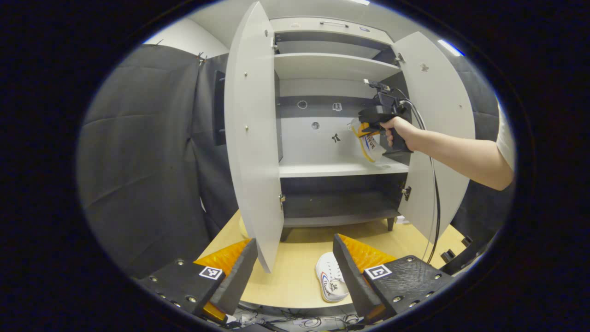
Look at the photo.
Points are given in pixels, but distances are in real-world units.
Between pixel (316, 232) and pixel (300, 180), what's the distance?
That's roughly 10.7 in.

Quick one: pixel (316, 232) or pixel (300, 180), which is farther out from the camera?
The more distant is pixel (300, 180).

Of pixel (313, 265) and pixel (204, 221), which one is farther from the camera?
The more distant is pixel (204, 221).

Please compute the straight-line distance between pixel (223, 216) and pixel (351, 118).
The distance is about 35.4 in.

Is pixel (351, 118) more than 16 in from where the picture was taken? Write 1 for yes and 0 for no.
1

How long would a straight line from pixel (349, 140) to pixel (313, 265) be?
approx 22.4 in

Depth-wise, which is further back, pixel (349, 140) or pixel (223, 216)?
Pixel (223, 216).

